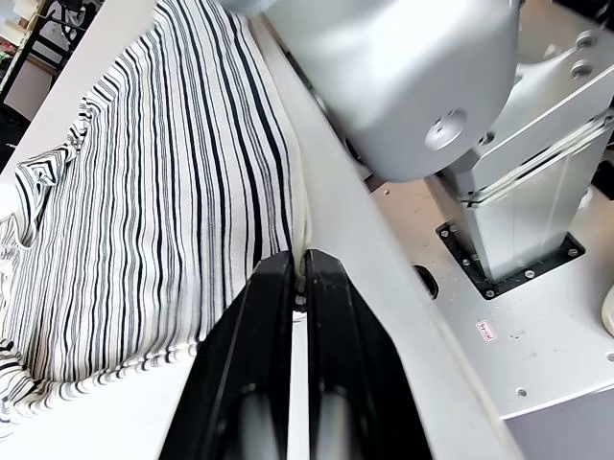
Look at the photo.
> which of point [107, 289] and point [155, 273] does the camera see from farther away
point [107, 289]
> I want to know how far point [85, 331] is from point [83, 243].
about 85 mm
> Which one is more distant from the lens: point [73, 291] or point [275, 129]?
point [73, 291]
> point [83, 243] or point [190, 147] nearer to camera
point [190, 147]
> Depth of point [85, 331] from the viewer?
about 200 mm
